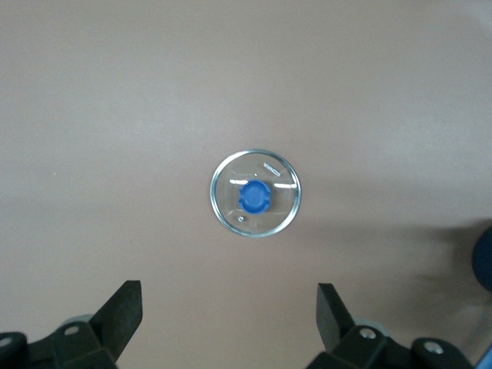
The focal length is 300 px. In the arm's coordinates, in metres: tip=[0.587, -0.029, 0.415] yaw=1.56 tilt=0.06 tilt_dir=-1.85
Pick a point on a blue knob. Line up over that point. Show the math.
Blue knob: pixel (255, 194)
Spot straight below the gripper: (254, 208)
Offset right in the image ≈ 0.004 m
Offset up in the image ≈ 0.025 m
Image right, in the arm's axes = (cos(yaw), sin(yaw)) = (cos(1.56), sin(1.56)) = (0.011, 1.000)
Image up, in the arm's axes = (-sin(yaw), cos(yaw)) = (-1.000, 0.011)
Move = offset right * image right + offset up * image up = 0.004 * (0.011, 1.000) + 0.025 * (-1.000, 0.011) = (-0.025, 0.004) m
Goal = tip + move = (0.587, -0.029) + (-0.025, 0.004) = (0.562, -0.025) m
Distance to move = sqrt((-0.025)^2 + 0.004^2) = 0.025 m
Lined up before the move (within 0.02 m)? 0.025 >= 0.02, so no
